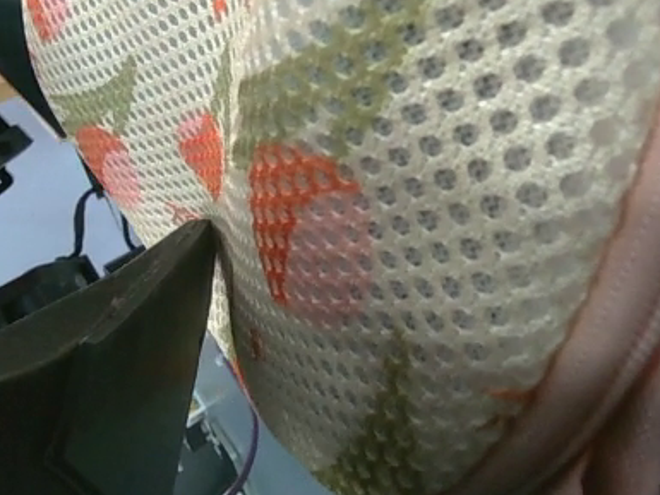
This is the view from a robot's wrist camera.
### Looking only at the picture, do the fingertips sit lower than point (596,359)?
no

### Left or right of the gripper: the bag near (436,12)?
right

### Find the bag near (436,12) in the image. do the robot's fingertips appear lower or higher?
lower

